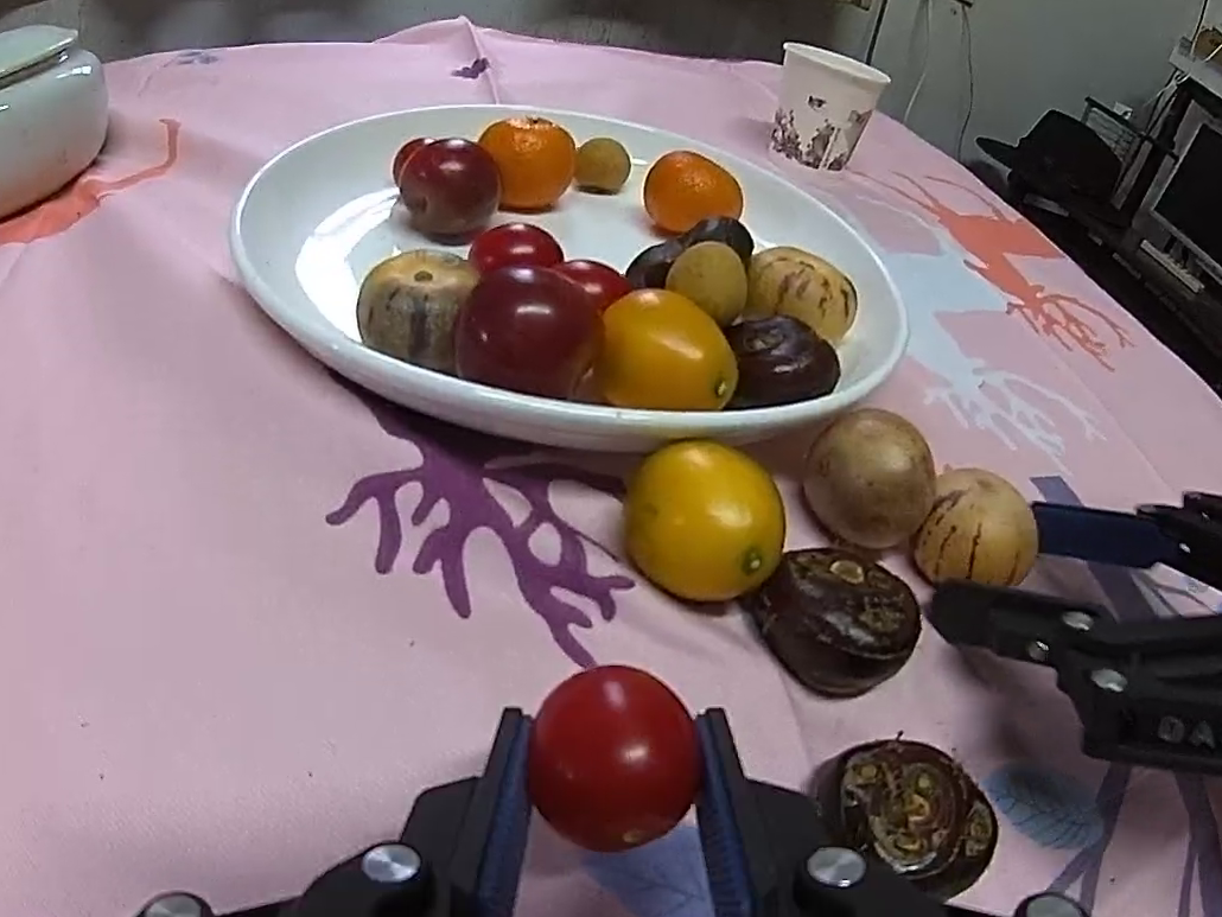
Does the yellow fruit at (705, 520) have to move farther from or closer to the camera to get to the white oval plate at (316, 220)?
farther
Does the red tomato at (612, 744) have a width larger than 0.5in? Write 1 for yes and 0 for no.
1
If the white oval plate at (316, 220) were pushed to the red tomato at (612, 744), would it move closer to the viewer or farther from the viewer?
closer
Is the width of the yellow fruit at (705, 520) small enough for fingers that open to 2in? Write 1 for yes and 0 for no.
1
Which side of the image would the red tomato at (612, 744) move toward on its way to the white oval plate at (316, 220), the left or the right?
left
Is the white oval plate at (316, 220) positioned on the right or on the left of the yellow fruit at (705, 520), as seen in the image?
left
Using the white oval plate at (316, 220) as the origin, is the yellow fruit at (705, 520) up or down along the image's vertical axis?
down
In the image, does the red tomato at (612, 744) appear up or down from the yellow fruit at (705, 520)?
down
